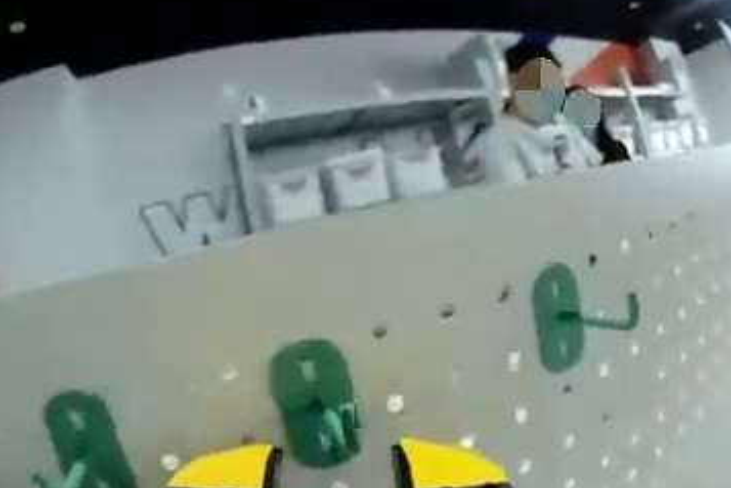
Prompt: Find the true width of the green hook assembly at 310,380. Give it in inches. Number only.
Response: 1.0

Prompt: For this photo, is the white pegboard or the green hook assembly at 310,380 closer to the camera?
Response: green hook assembly

